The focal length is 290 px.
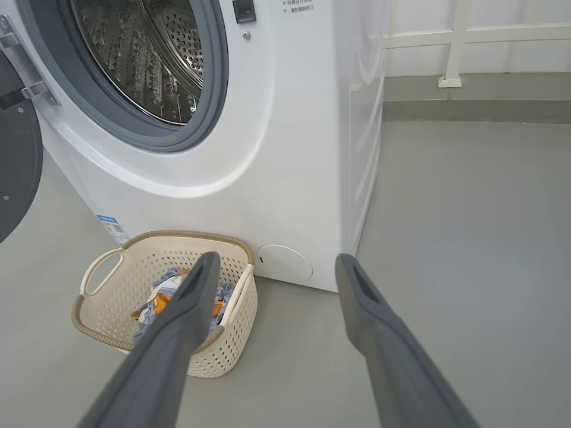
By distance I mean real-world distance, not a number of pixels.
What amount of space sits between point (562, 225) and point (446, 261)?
0.770 feet

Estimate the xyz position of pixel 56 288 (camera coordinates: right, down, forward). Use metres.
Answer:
(-0.526, 0.172, 0.643)

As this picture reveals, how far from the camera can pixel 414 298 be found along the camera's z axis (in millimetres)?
499

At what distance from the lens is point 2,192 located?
428 millimetres

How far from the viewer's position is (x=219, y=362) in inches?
15.54

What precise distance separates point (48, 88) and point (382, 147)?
2.522 ft

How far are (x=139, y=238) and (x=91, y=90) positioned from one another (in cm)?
25.9

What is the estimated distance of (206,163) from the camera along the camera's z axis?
42.7 centimetres

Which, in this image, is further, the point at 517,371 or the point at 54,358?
the point at 54,358

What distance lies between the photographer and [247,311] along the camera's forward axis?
43.5 cm

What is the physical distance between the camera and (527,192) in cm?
64.0

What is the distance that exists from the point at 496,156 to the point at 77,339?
1014mm

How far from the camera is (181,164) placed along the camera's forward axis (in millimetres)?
450

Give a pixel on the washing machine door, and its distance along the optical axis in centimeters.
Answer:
(16, 178), 43.6 centimeters

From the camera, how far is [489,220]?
0.600 m

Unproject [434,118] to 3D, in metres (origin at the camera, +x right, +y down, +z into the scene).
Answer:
(0.442, -0.283, 0.905)

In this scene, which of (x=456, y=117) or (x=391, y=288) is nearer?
(x=391, y=288)

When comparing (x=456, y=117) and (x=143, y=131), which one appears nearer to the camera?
(x=143, y=131)
